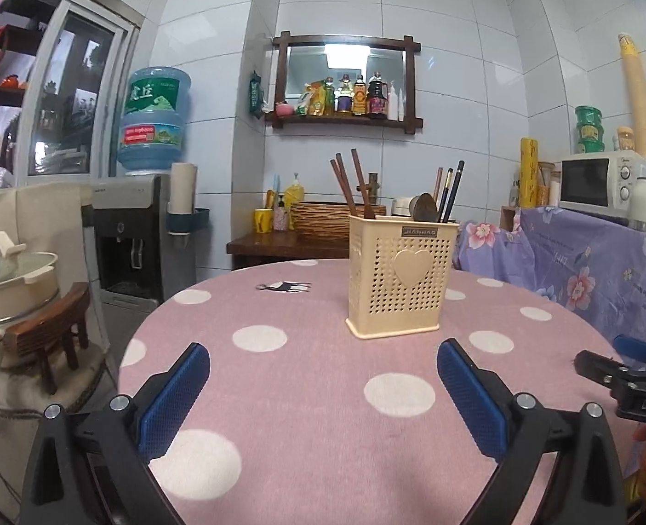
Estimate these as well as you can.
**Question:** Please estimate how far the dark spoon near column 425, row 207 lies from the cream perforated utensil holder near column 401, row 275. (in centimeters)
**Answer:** 11.1

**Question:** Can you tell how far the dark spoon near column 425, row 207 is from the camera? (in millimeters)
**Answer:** 376

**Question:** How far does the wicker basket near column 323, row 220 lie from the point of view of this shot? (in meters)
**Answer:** 0.979

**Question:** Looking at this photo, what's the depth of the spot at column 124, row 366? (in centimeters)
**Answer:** 24.4

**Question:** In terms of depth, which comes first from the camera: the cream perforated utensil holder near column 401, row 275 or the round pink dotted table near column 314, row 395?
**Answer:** round pink dotted table

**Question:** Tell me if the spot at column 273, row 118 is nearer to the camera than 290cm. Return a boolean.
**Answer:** True

